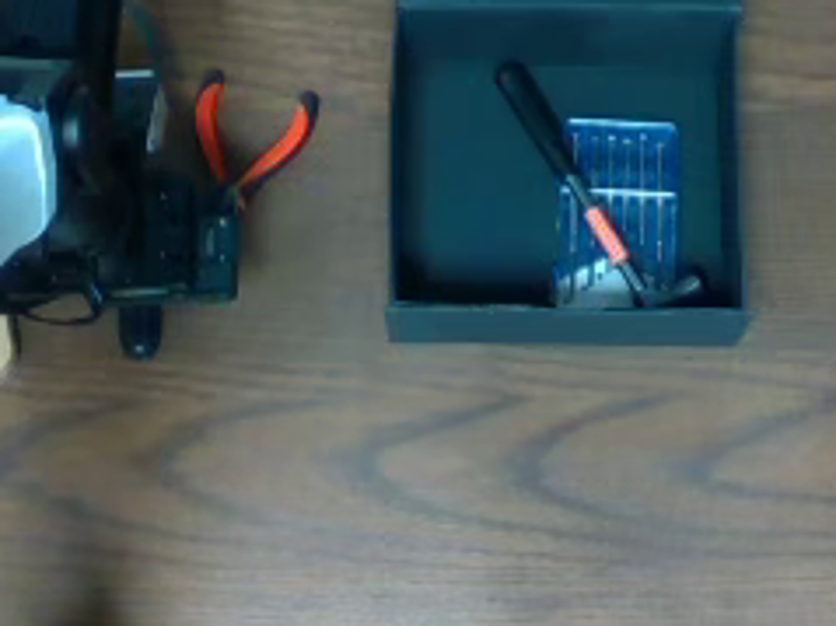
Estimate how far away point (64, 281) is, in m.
0.821
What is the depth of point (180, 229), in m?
0.826
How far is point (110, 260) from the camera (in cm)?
79.7
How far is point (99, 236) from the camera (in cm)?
77.1
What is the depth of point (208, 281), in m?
0.838
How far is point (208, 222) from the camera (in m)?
0.848
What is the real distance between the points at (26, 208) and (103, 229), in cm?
13.9
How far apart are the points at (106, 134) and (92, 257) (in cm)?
9.2
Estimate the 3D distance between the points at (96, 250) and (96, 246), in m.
0.004
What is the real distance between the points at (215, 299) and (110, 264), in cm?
6.1
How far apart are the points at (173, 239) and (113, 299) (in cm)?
4.4
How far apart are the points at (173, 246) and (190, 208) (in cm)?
2.2
